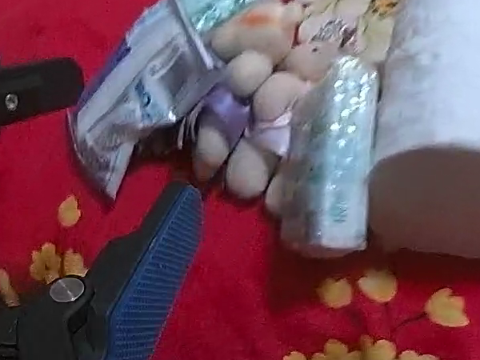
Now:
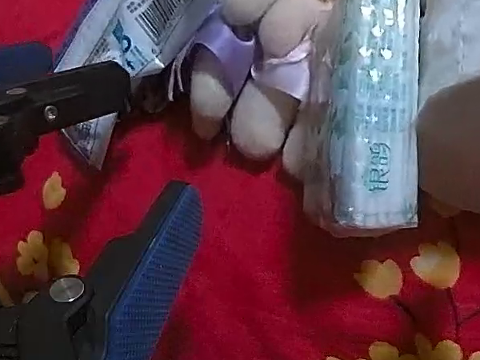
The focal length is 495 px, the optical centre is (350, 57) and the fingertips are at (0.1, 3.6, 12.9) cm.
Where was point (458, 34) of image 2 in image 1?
[401, 118]
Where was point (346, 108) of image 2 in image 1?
[321, 164]
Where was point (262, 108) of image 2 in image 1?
[252, 159]
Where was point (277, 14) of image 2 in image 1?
[267, 88]
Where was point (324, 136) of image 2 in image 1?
[302, 183]
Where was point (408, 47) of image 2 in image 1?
[366, 124]
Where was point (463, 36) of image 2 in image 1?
[404, 120]
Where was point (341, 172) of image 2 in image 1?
[314, 208]
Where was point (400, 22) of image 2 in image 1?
[362, 106]
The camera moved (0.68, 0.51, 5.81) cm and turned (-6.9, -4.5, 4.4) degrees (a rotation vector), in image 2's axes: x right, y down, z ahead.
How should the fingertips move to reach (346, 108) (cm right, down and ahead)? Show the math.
Same point in image 1: (321, 164)
Lens distortion: small
Corrected for the turn = (321, 164) rotated by (6.9, 4.5, -4.4) degrees = (366, 103)
Disparity in x = 366 - 346 = 20 px
Pixels from centre = 366 - 350 = 16 px
Depth = (focal length × move right - pixels from centre × move ahead) / disparity = (495 × 0.68 - 16 × 5.81) / 20 = (336.6 - 92.96) / 20 = 243.64 / 20 = 12.2 cm
Right of the camera = (x - centre x) × depth / focal length = (346 - 350) × 12.2 / 495 = -0.1 cm
Down from the camera = (y - centre y) × depth / focal length = (108 - 57) × 12.2 / 495 = 1.3 cm
Offset = (right, down, depth) - fingertips = (-0.1, 1.3, 12.2) - (0.1, 3.6, 12.9) = (-0.2, -2.3, -0.7) cm
Between the fingers? no
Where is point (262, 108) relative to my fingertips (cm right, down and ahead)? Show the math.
Same point in image 1: (252, 159)
Lens distortion: small
Corrected for the turn = (252, 159) rotated by (6.9, 4.5, -4.4) degrees = (299, 103)
Disparity in x = 299 - 262 = 37 px
Pixels from centre = 299 - 350 = -51 px
Depth = (focal length × move right - pixels from centre × move ahead) / disparity = (495 × 0.68 - (-51) × 5.81) / 37 = (336.6 - (-296.31)) / 37 = 632.91 / 37 = 17.1 cm
Right of the camera = (x - centre x) × depth / focal length = (262 - 350) × 17.1 / 495 = -3.0 cm
Down from the camera = (y - centre y) × depth / focal length = (108 - 57) × 17.1 / 495 = 1.8 cm
Offset = (right, down, depth) - fingertips = (-3.0, 1.8, 17.1) - (0.1, 3.6, 12.9) = (-3.1, -1.8, 4.2) cm
Between the fingers? no
